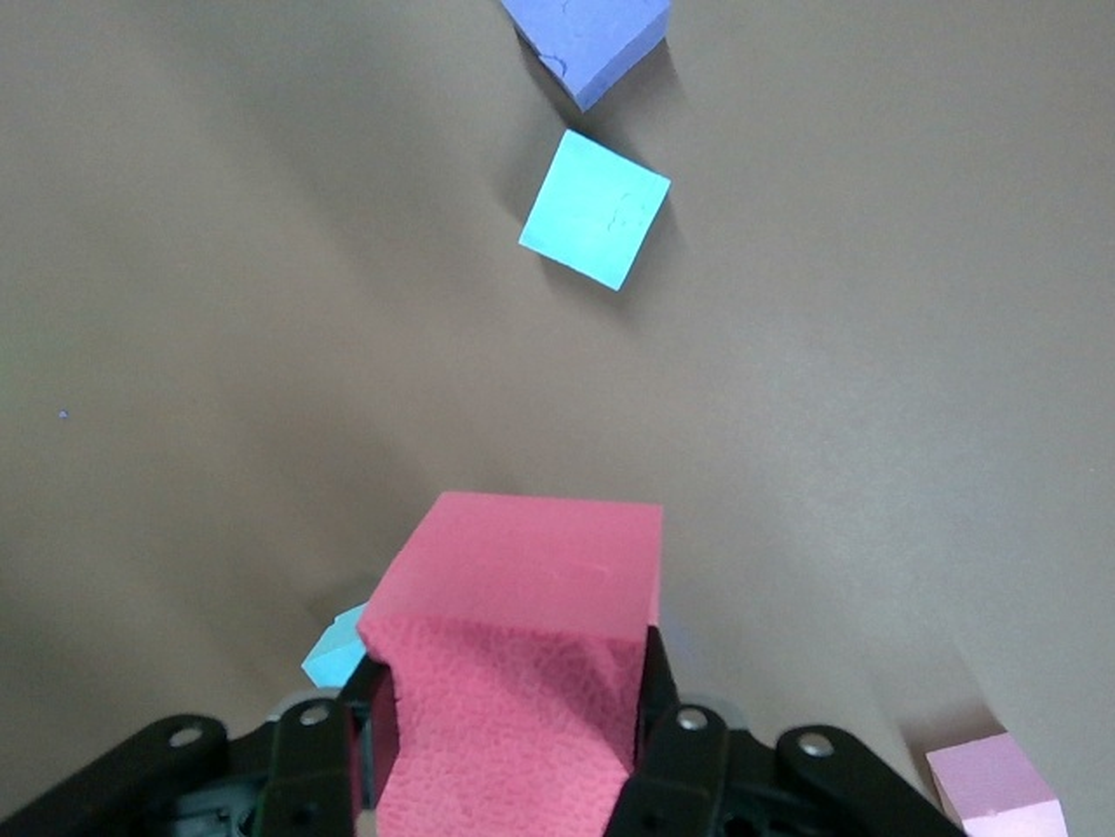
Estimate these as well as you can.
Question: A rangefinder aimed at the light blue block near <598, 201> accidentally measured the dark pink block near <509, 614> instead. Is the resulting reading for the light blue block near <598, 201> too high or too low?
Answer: Too low.

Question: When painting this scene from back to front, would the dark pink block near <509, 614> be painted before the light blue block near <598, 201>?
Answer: No.

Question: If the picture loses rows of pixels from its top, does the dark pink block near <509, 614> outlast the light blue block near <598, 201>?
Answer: Yes.

